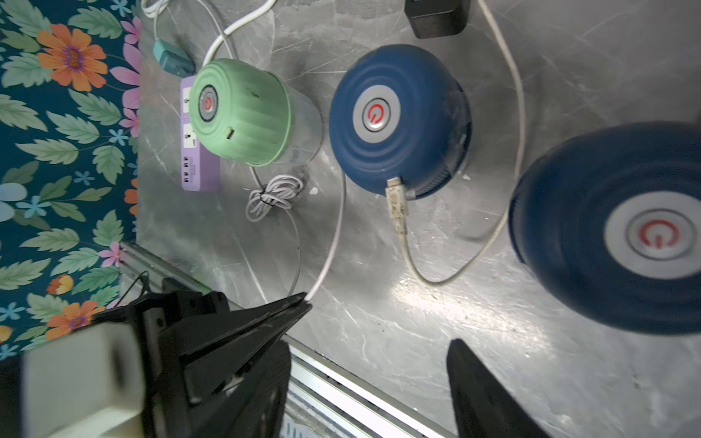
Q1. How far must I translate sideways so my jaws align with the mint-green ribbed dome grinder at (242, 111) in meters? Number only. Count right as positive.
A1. -0.103

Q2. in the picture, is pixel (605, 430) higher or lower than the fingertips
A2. lower

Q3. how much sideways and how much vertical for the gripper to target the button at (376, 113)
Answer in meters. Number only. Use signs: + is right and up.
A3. (+0.007, +0.073)

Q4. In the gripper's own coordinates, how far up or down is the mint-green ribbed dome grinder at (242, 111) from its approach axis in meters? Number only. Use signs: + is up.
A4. +0.067

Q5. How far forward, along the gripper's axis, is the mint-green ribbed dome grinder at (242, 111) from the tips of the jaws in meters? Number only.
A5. 0.156

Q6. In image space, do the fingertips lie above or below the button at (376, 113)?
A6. below

